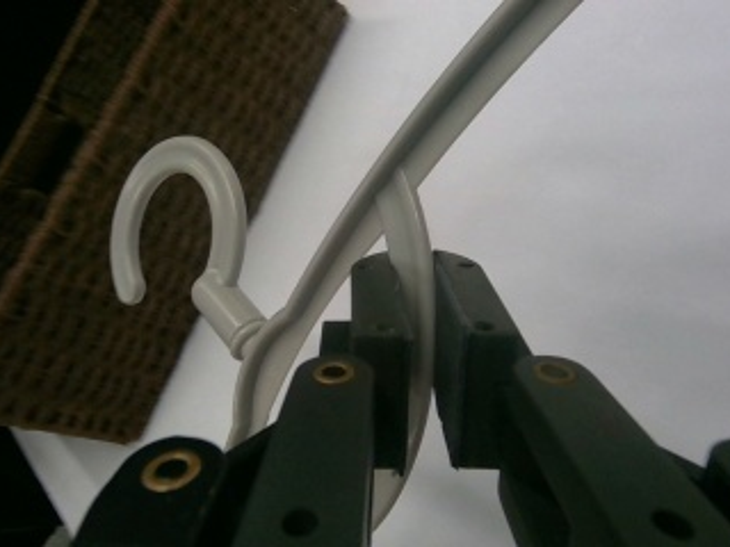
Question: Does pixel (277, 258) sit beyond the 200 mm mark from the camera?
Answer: yes

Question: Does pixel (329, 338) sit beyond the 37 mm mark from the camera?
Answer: yes

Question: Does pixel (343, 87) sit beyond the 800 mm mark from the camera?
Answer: no

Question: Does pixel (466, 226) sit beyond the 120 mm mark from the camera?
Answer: yes

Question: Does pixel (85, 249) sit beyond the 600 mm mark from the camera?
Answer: no

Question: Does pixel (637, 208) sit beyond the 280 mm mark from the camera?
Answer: no

